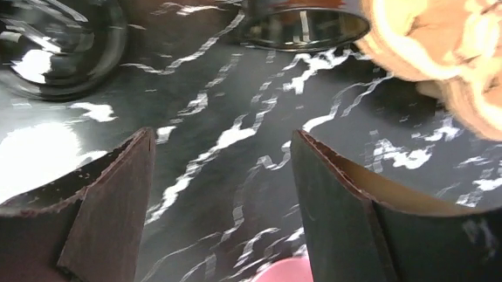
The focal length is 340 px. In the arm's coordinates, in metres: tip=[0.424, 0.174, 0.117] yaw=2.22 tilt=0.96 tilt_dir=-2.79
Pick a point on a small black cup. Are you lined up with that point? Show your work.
Small black cup: pixel (303, 9)
Going straight down, the gripper lands at: (168, 124)
Offset right in the image ≈ 0.060 m
Offset up in the image ≈ 0.067 m
Image right, in the arm's axes = (cos(yaw), sin(yaw)) = (cos(2.22), sin(2.22)) = (-0.605, 0.797)
Image up, in the arm's axes = (-sin(yaw), cos(yaw)) = (-0.797, -0.605)
Move = offset right * image right + offset up * image up = 0.060 * (-0.605, 0.797) + 0.067 * (-0.797, -0.605) = (-0.090, 0.007) m
Target = tip + move = (0.424, 0.174) + (-0.090, 0.007) = (0.334, 0.181) m
Distance to move = sqrt((-0.090)^2 + 0.007^2) = 0.090 m
Lined up (within 0.02 m)? 0.090 >= 0.02, so no
